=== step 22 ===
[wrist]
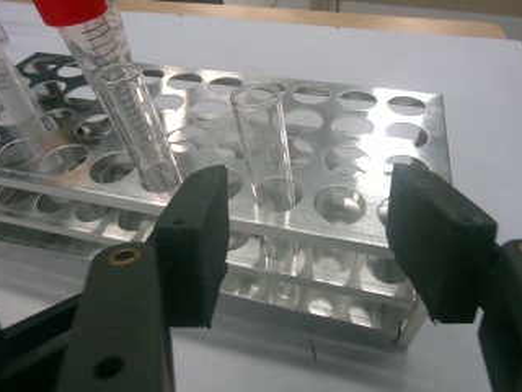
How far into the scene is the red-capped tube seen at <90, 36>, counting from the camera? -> From the lens, the red-capped tube seen at <90, 36> is about 4.9 inches away.
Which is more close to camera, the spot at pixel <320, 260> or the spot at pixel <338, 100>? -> Between the spot at pixel <320, 260> and the spot at pixel <338, 100>, the one more in the foreground is the spot at pixel <320, 260>.
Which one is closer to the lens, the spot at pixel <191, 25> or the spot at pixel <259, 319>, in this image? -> Of the spot at pixel <259, 319> and the spot at pixel <191, 25>, the one nearer the lens is the spot at pixel <259, 319>.
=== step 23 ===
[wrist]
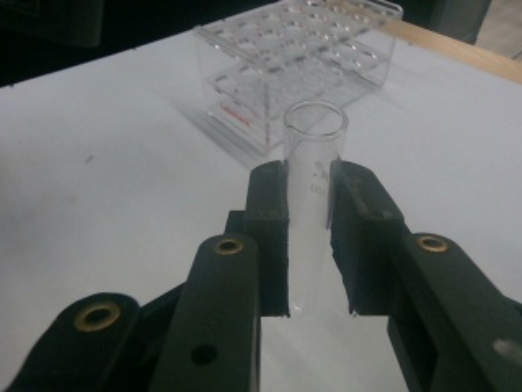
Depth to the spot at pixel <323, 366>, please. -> In camera coordinates, the spot at pixel <323, 366> has a depth of 6.6 inches.
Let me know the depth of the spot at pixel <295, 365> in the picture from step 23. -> The distance between the lens and the spot at pixel <295, 365> in the picture from step 23 is 6.7 inches.
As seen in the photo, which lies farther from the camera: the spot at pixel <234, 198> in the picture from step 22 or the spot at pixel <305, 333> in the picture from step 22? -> Between the spot at pixel <234, 198> in the picture from step 22 and the spot at pixel <305, 333> in the picture from step 22, the object deeper in the scene is the spot at pixel <305, 333> in the picture from step 22.
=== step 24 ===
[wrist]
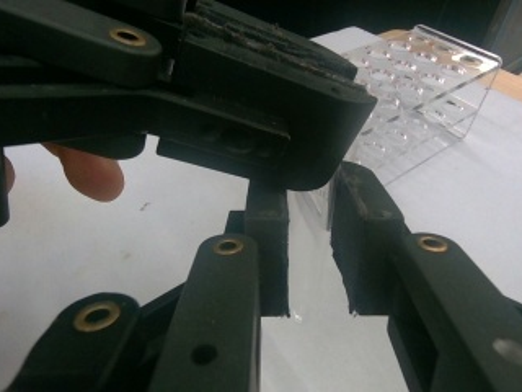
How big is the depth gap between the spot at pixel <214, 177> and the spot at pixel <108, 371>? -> The difference in camera distance, the spot at pixel <214, 177> minus the spot at pixel <108, 371>, is 8.3 inches.
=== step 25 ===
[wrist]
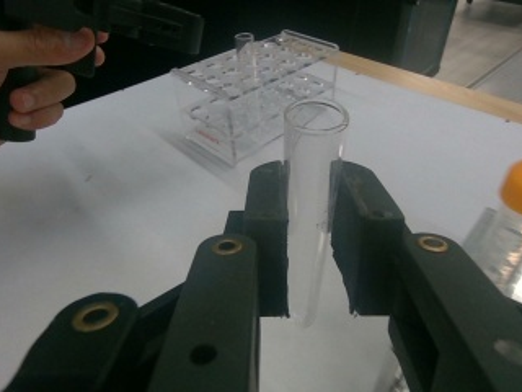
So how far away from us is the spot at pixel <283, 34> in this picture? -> The distance between the camera and the spot at pixel <283, 34> comes out to 15.9 inches.
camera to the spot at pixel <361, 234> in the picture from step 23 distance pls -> Looking through the camera, the spot at pixel <361, 234> in the picture from step 23 is about 3.1 inches away.
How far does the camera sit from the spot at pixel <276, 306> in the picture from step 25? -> Measured from the camera, the spot at pixel <276, 306> in the picture from step 25 is 3.3 inches away.
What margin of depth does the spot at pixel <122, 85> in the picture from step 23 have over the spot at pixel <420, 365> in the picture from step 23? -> The distance from the camera to the spot at pixel <122, 85> in the picture from step 23 exceeds that to the spot at pixel <420, 365> in the picture from step 23 by 11.0 inches.
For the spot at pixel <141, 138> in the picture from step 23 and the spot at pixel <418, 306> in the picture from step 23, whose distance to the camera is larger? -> Out of the spot at pixel <141, 138> in the picture from step 23 and the spot at pixel <418, 306> in the picture from step 23, the one further from the camera is the spot at pixel <141, 138> in the picture from step 23.
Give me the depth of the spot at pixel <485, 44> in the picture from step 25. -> The spot at pixel <485, 44> in the picture from step 25 lies at roughly 95.8 inches from the camera.
